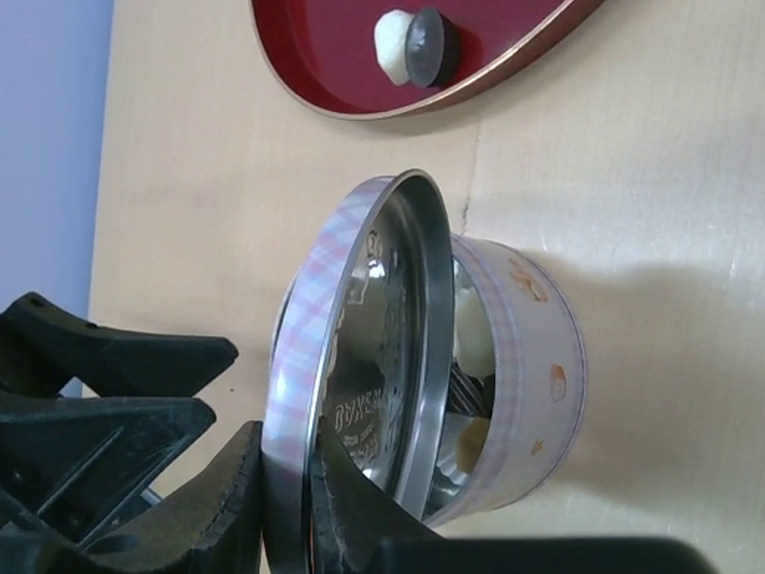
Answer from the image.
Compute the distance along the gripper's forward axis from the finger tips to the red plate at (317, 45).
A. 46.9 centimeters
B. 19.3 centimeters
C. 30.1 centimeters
C.
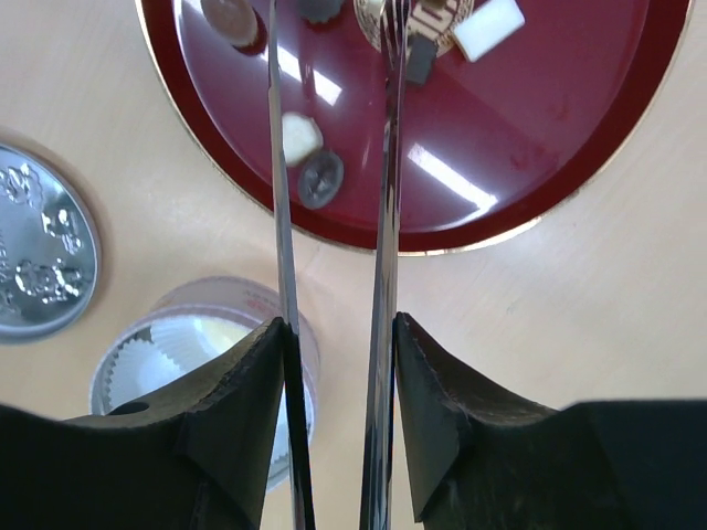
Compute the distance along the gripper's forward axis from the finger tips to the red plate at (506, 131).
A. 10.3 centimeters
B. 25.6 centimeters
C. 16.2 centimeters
C.
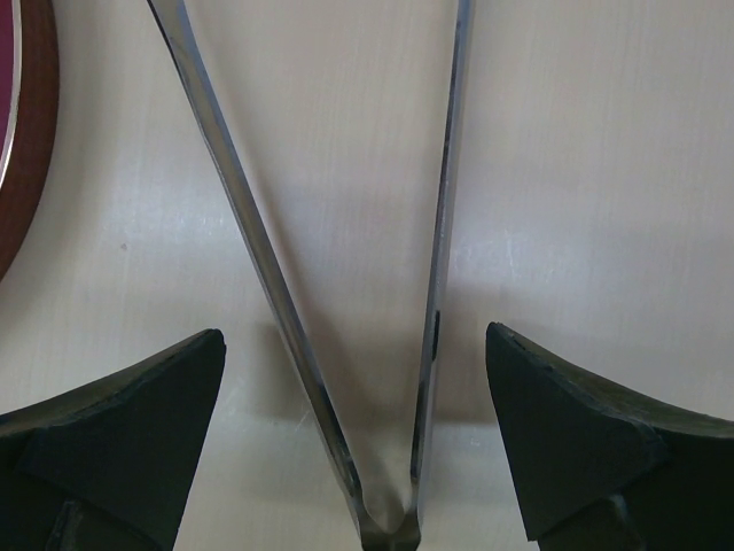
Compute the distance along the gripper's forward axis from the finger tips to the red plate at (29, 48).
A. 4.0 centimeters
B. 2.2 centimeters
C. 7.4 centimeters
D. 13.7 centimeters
C.
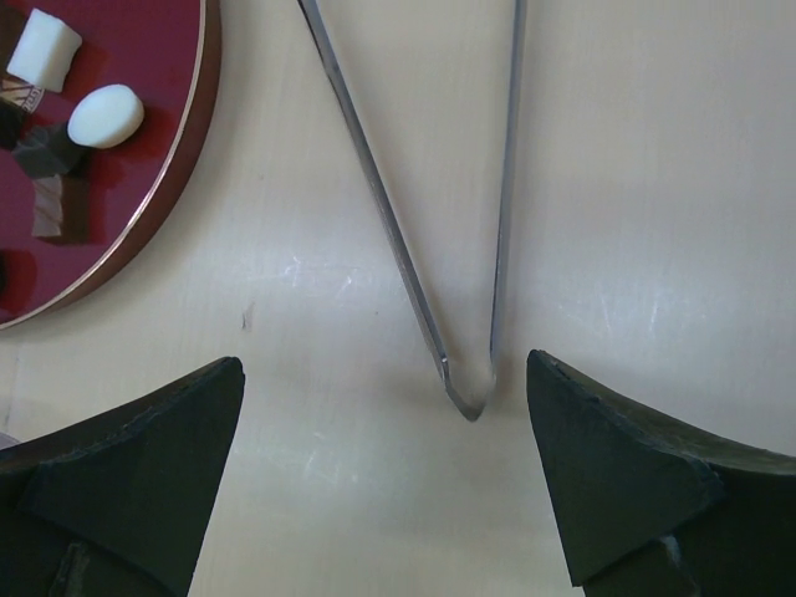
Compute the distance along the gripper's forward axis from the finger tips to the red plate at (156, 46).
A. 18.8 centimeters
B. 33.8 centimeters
A.
